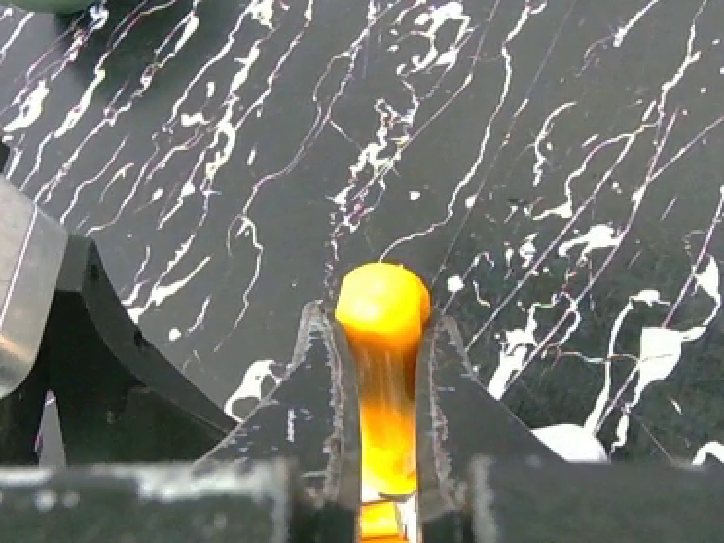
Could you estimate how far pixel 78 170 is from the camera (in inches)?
17.78

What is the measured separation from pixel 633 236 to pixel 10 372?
20.1cm

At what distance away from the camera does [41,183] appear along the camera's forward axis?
1.521 feet

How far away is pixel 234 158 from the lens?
38.7cm

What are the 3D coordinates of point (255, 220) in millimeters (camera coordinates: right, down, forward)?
(-49, -24, 358)

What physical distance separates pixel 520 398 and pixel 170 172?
23.7cm

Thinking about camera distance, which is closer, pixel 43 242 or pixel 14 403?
pixel 43 242

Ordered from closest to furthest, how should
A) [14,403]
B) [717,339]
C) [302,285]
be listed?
[14,403], [717,339], [302,285]

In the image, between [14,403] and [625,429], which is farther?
[625,429]

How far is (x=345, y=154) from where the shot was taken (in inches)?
13.75

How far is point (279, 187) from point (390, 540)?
18.2cm

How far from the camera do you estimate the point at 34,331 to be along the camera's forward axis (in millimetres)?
142

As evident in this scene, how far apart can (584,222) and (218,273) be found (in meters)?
0.169

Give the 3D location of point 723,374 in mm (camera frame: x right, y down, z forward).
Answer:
(110, 31, 226)

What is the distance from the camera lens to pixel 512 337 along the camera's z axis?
0.875ft

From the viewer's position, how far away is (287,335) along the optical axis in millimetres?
318

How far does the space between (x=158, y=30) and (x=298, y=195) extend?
0.203 m

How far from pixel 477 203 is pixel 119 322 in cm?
14.3

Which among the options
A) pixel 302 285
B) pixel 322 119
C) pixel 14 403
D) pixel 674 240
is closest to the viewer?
pixel 14 403

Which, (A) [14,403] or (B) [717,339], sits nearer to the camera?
(A) [14,403]

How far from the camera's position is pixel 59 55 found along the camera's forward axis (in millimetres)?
533

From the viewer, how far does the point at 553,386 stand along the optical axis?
0.823 ft

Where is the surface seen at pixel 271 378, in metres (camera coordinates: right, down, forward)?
(-0.036, 0.043, 0.311)
